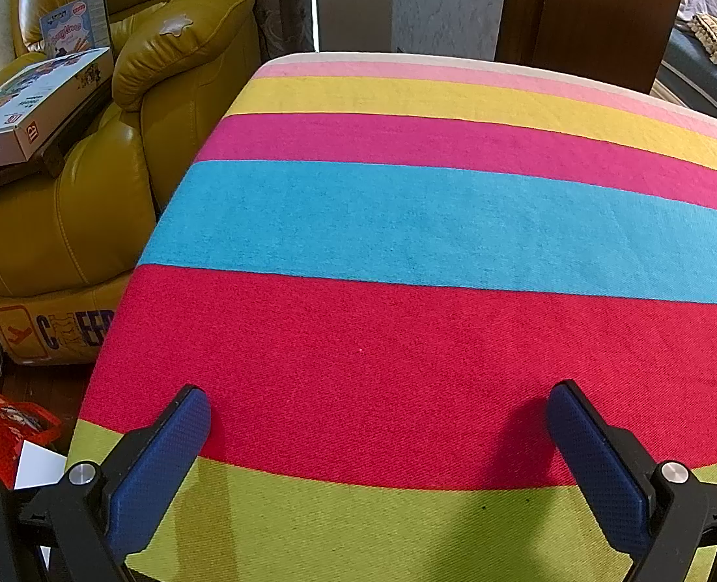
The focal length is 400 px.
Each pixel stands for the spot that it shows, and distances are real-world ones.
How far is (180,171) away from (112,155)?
13.1 centimetres

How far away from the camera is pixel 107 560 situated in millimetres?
46

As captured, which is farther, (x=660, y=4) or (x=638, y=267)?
(x=660, y=4)

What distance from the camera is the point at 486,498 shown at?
97mm

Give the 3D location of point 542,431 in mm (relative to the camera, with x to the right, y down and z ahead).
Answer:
(54, 43, 106)

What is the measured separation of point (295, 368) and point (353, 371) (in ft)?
0.06

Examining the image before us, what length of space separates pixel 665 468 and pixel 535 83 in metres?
0.24

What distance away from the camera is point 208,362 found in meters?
0.12

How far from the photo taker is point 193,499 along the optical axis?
0.10m

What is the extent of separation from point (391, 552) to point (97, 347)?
33.99 inches

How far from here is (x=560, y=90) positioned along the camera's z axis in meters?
0.21

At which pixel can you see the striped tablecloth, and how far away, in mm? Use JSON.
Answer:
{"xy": [443, 211], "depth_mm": 156}

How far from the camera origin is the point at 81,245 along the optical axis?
59.5cm

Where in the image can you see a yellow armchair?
(116, 107)

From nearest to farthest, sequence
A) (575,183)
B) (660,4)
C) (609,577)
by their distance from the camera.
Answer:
(609,577)
(575,183)
(660,4)

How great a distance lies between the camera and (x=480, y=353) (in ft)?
0.40

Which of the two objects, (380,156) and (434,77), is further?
(434,77)

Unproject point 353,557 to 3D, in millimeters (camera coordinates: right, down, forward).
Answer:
(-2, 71, 90)

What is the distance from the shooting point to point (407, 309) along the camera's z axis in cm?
13.2
